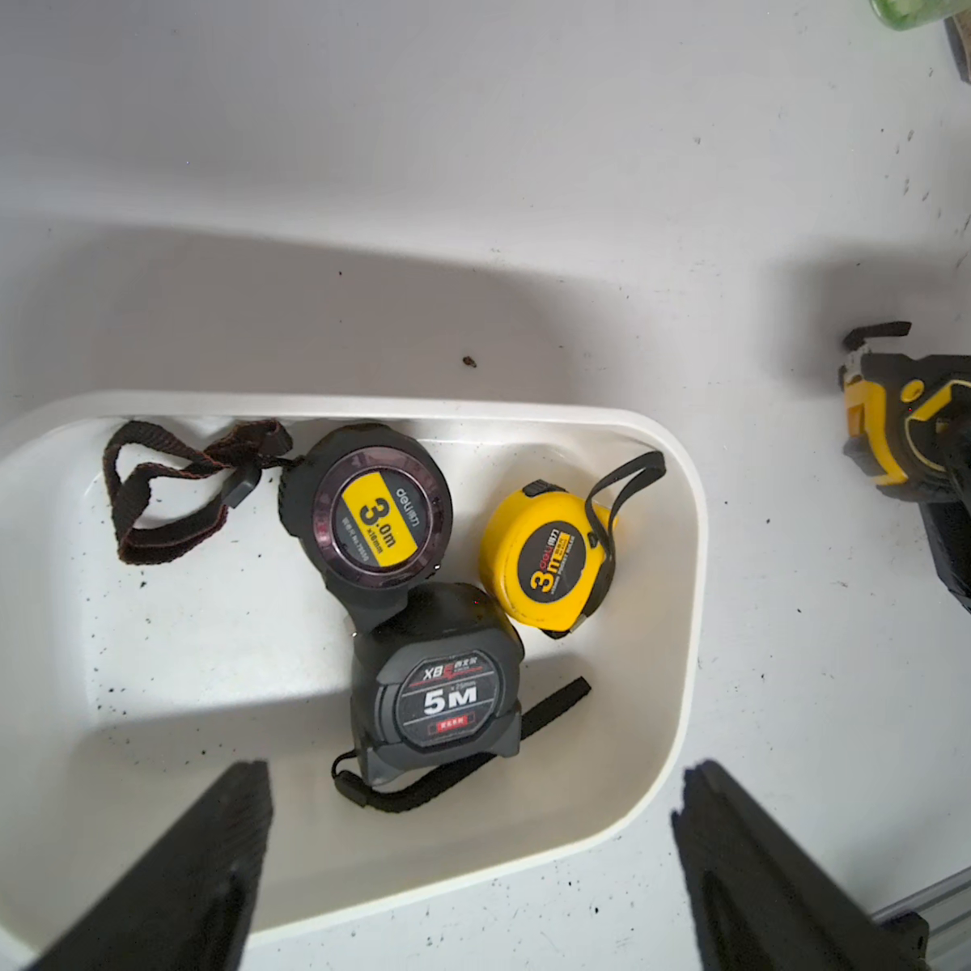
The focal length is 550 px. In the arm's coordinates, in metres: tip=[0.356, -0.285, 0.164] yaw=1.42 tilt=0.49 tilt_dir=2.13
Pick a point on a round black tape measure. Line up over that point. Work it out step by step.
Round black tape measure: at (369, 521)
Going straight down, the gripper lands at: (361, 577)
Offset right in the image ≈ 0.003 m
Offset up in the image ≈ 0.020 m
Image right, in the arm's axes = (cos(yaw), sin(yaw)) = (cos(1.42), sin(1.42)) = (0.150, 0.989)
Image up, in the arm's axes = (-sin(yaw), cos(yaw)) = (-0.989, 0.150)
Move = offset right × image right + offset up × image up = 0.003 × (0.150, 0.989) + 0.020 × (-0.989, 0.150) = (-0.019, 0.006) m
New position = tip + move = (0.356, -0.285) + (-0.019, 0.006) = (0.337, -0.279) m
Length of the move = √((-0.019)² + 0.006²) = 0.01992 m
Already lined up (within 0.02 m)? 0.01992 < 0.02, so yes
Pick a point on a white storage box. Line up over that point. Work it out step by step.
White storage box: at (86, 638)
Going straight down, the gripper lands at: (361, 577)
Offset right in the image ≈ -0.096 m
Offset up in the image ≈ -0.022 m
Image right, in the arm's axes = (cos(yaw), sin(yaw)) = (cos(1.42), sin(1.42)) = (0.150, 0.989)
Image up, in the arm's axes = (-sin(yaw), cos(yaw)) = (-0.989, 0.150)
Move = offset right × image right + offset up × image up = -0.096 × (0.150, 0.989) + (-0.022) × (-0.989, 0.150) = (0.007, -0.098) m
New position = tip + move = (0.356, -0.285) + (0.007, -0.098) = (0.363, -0.383) m
Length of the move = √(0.007² + (-0.098)²) = 0.098 m
Already lined up (within 0.02 m)? 0.098 ≥ 0.02, so no
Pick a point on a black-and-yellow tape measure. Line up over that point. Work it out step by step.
Black-and-yellow tape measure: at (901, 419)
Going straight down, the gripper lands at: (361, 577)
Offset right in the image ≈ 0.241 m
Offset up in the image ≈ 0.049 m
Image right, in the arm's axes = (cos(yaw), sin(yaw)) = (cos(1.42), sin(1.42)) = (0.150, 0.989)
Image up, in the arm's axes = (-sin(yaw), cos(yaw)) = (-0.989, 0.150)
Move = offset right × image right + offset up × image up = 0.241 × (0.150, 0.989) + 0.049 × (-0.989, 0.150) = (-0.012, 0.246) m
New position = tip + move = (0.356, -0.285) + (-0.012, 0.246) = (0.344, -0.039) m
Length of the move = √((-0.012)² + 0.246²) = 0.246 m
Already lined up (within 0.02 m)? 0.246 ≥ 0.02, so no
